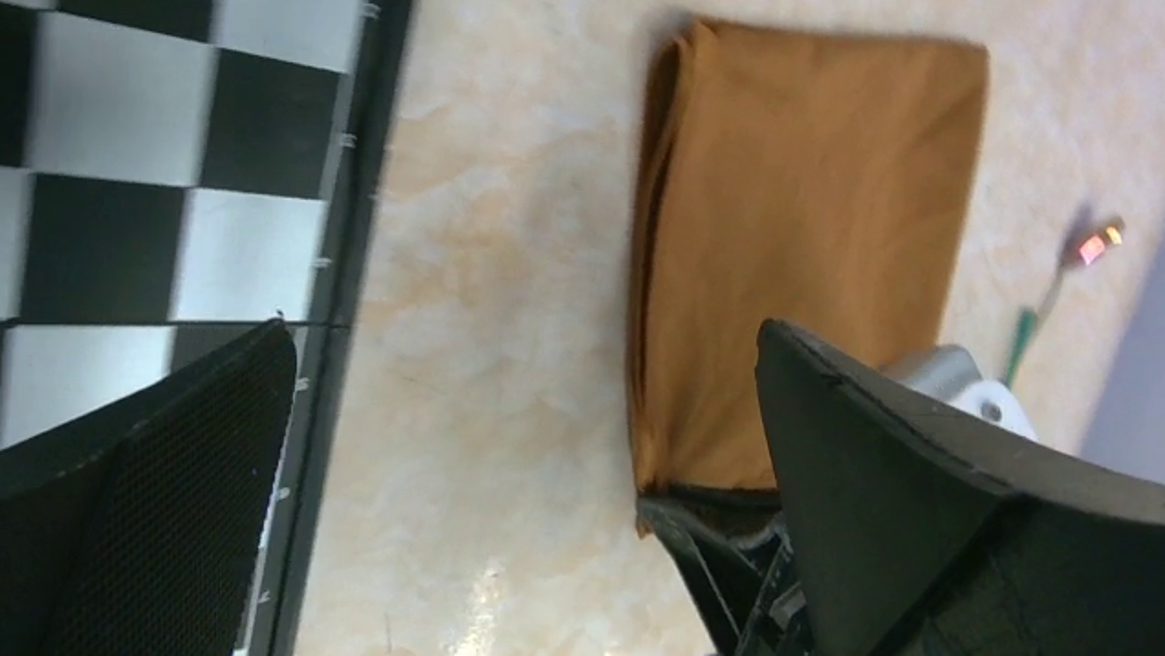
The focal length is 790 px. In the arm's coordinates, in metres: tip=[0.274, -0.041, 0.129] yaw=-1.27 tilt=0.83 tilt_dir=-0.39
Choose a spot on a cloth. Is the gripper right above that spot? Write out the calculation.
Cloth: pixel (812, 129)
Where the gripper would land: (334, 235)
Gap right in the image ≈ 0.238 m
Gap up in the image ≈ 0.011 m
Image right, in the arm's axes = (cos(yaw), sin(yaw)) = (cos(-1.27), sin(-1.27)) = (0.296, -0.955)
Image up, in the arm's axes = (-sin(yaw), cos(yaw)) = (0.955, 0.296)
Move = gap right × image right + gap up × image up = 0.238 × (0.296, -0.955) + 0.011 × (0.955, 0.296) = (0.081, -0.224) m
New position = tip + move = (0.274, -0.041) + (0.081, -0.224) = (0.355, -0.265) m
Length of the move = √(0.081² + (-0.224)²) = 0.238 m
Lined up (within 0.02 m)? 0.238 ≥ 0.02, so no
